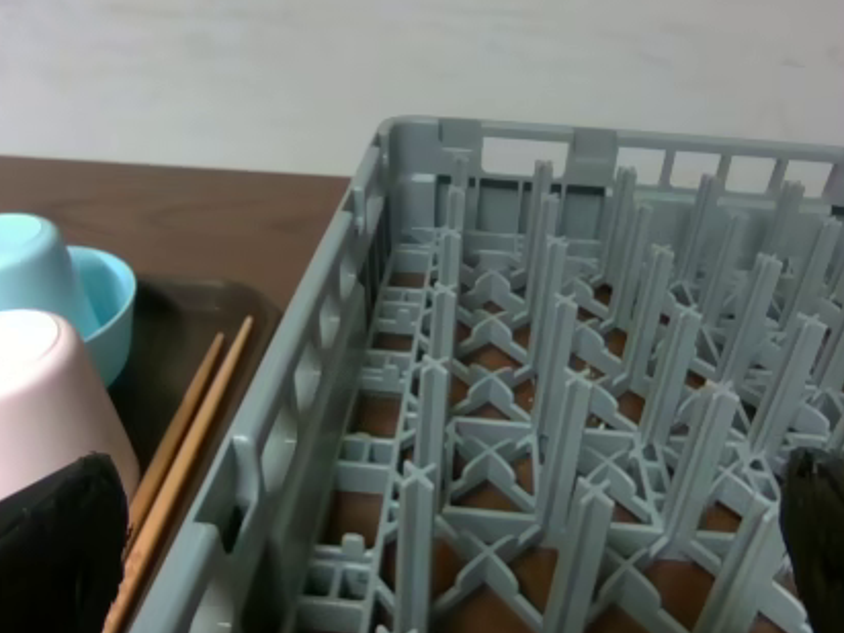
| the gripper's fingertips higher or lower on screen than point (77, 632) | higher |
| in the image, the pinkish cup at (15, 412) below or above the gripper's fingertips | above |
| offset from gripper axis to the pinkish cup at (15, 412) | 15.2 cm to the left, 7.3 cm down |
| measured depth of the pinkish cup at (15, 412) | 23.5 cm |
